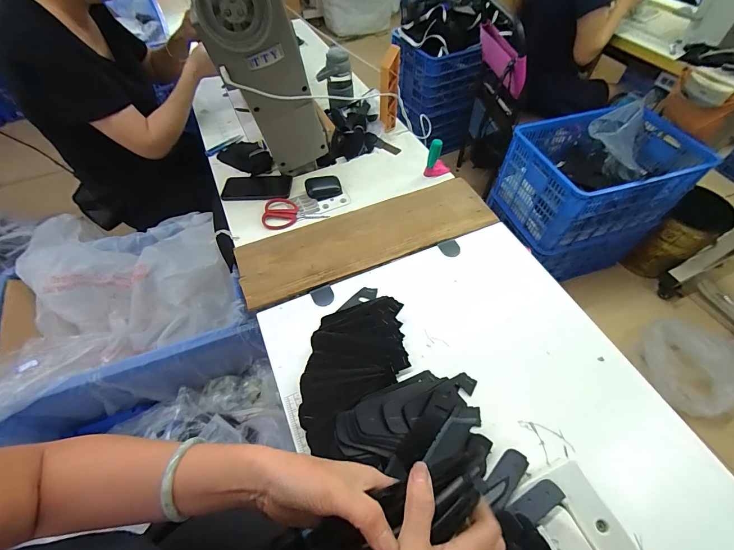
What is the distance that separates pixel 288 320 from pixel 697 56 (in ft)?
6.006

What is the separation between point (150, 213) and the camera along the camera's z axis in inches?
44.86

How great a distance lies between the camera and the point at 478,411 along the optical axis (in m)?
0.517

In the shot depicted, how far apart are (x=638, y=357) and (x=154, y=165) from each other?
6.599ft

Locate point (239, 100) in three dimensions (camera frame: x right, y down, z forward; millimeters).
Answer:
(-444, -610, 1156)

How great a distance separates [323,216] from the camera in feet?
2.574

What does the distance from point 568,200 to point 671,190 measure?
51.1cm

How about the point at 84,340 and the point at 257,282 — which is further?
the point at 84,340

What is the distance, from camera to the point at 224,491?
10.47 inches

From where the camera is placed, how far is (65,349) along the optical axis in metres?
0.858

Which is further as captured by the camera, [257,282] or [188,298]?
[188,298]

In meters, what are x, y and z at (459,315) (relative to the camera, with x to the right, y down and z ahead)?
(0.171, 0.075, 0.614)

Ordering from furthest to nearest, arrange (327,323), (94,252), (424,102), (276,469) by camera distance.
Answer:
(424,102) → (94,252) → (327,323) → (276,469)

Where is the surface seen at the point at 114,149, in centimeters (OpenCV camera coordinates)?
(-69.9, -34.8, 91.8)

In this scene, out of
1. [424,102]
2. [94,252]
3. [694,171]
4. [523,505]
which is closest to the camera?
[523,505]

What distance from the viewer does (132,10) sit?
1.665 m

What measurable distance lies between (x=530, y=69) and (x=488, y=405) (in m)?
1.743

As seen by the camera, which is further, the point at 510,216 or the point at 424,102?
the point at 424,102

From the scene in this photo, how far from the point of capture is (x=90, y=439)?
30.4 cm

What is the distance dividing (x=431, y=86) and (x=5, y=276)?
2131 millimetres

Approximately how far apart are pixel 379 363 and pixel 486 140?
62.98 inches

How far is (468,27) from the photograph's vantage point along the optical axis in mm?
1822

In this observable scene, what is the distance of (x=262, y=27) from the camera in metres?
0.572
